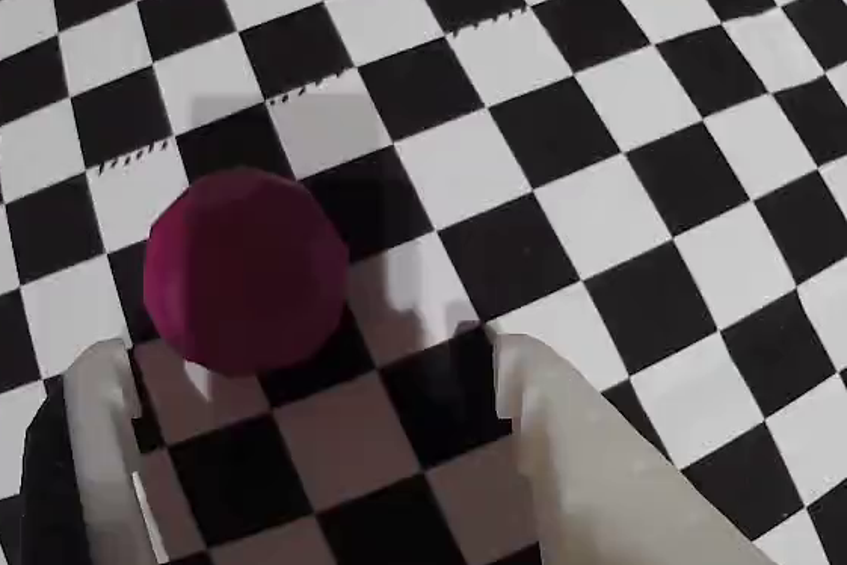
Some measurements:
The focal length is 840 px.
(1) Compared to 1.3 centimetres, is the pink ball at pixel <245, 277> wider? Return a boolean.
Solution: true
